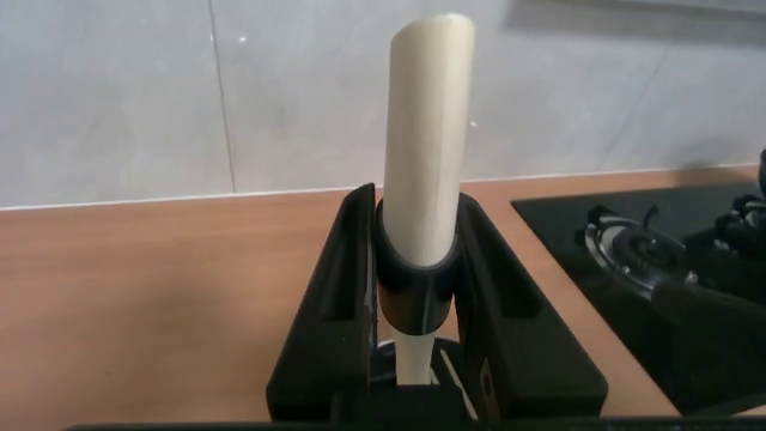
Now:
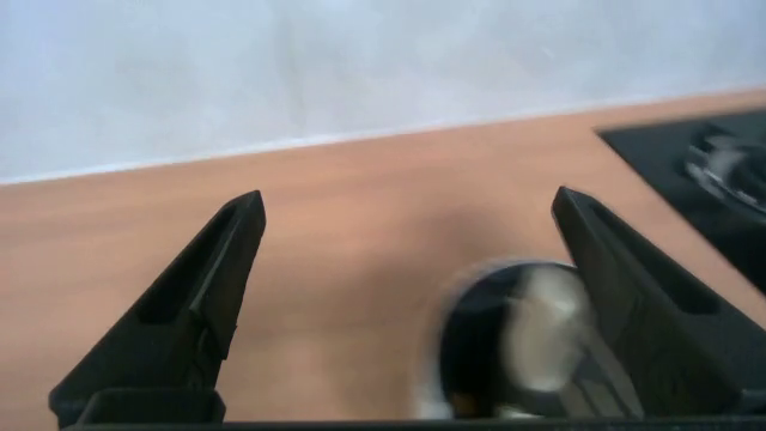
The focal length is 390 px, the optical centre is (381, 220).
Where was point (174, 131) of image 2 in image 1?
[94, 165]
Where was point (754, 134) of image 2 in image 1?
[635, 213]
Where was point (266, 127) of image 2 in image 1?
[196, 170]
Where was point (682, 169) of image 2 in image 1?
[581, 241]
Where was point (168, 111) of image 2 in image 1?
[90, 146]
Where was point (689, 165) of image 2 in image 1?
[587, 238]
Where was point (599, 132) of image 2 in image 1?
[511, 200]
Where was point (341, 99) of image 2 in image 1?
[275, 151]
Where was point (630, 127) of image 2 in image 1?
[538, 198]
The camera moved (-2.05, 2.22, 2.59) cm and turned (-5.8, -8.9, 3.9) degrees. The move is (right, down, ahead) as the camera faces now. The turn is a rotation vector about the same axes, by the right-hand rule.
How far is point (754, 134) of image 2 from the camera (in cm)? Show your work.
Match in image 1: (635, 213)
Lens distortion: too large to triangulate
Depth by eye ≈ 70.0 cm
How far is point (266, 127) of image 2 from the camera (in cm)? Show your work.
Match in image 1: (196, 170)
Lens distortion: small
Corrected for the turn = (196, 170) rotated by (5.8, 8.9, -3.9) degrees = (259, 144)
Disparity in y = 144 − 127 = 17 px
Pixels from centre = 144 − 220 = -76 px
Depth = (focal length × move down − pixels from centre × move ahead) / disparity = (390 × 2.22 − (-76) × 2.59) / 17 = (865.8 − (-196.84)) / 17 = 1062.64 / 17 = 62.5 cm
